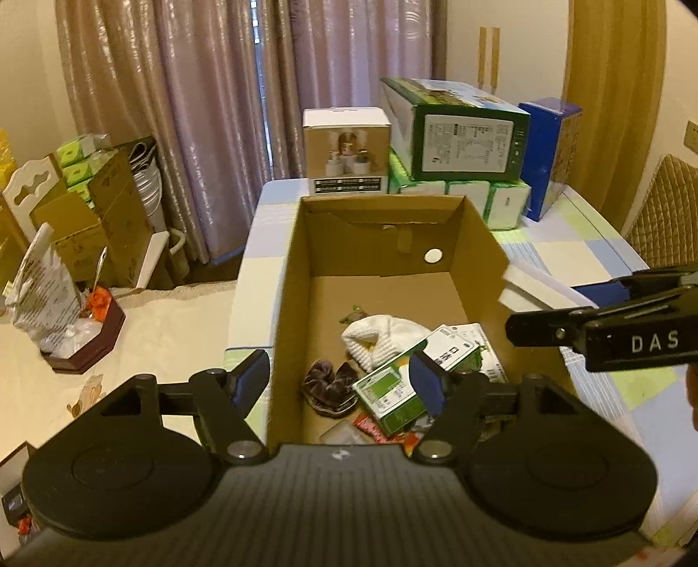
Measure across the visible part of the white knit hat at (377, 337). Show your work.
Real span ≈ 7.1 cm
Opposite edges: (350, 354), (407, 319)
Apparent span = √((407 - 350)² + (354 - 319)²) = 67 px
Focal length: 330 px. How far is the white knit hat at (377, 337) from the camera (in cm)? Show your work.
Depth = focal length × real span / apparent span = 330 × 7.1 / 67 = 35.0 cm
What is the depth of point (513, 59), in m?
0.738
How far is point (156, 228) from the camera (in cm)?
135.3
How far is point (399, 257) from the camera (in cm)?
44.7
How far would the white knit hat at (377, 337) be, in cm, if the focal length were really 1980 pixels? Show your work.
Depth = focal length × real span / apparent span = 1980 × 7.1 / 67 = 209.8 cm
